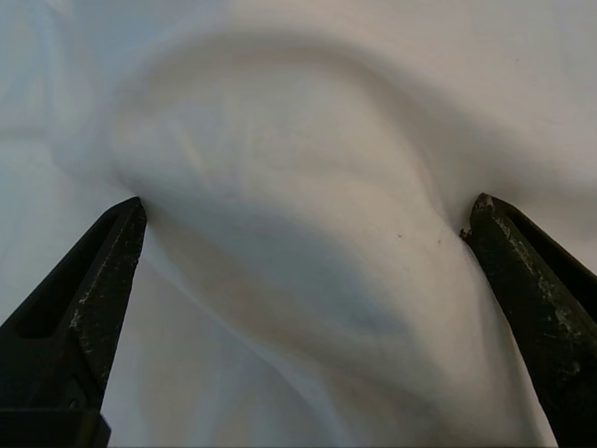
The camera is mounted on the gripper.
(1) Is the gap between the camera and the surface at (155, 388) smaller than 370 mm? Reply YES or NO.
Solution: YES
(2) Is the gap between the camera and the surface at (4, 290) smaller than 400 mm? Reply YES or NO.
Solution: YES
(3) Is the gap between the camera and the surface at (287, 57) smaller than 220 mm? Reply YES or NO.
Solution: YES
(4) Is the gap between the camera and the surface at (573, 335) smaller than 35 mm? Reply YES or NO.
Solution: NO
(5) Is the gap between the camera and the surface at (320, 39) smaller than 47 mm? Reply YES or NO.
Solution: NO
